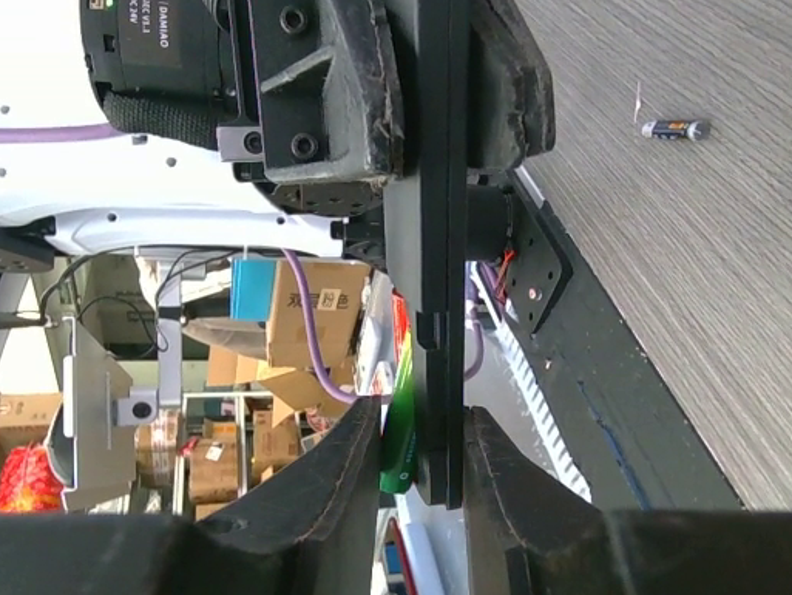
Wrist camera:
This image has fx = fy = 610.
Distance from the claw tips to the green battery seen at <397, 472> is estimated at 0.020 metres.
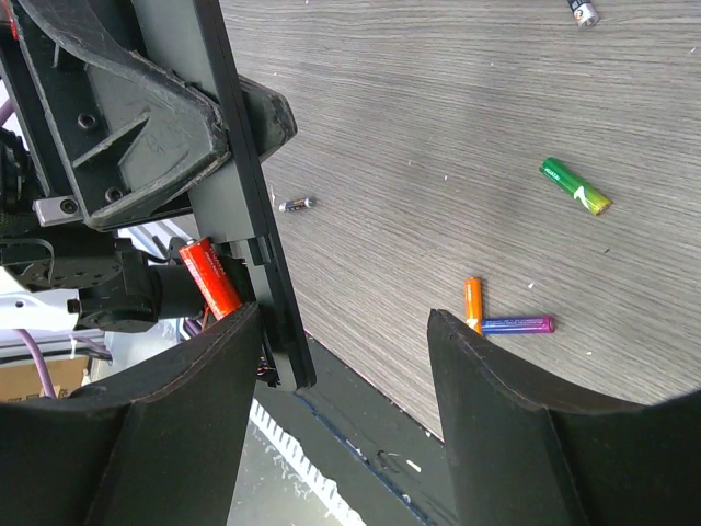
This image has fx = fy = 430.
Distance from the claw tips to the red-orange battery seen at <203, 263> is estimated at 0.051 metres.
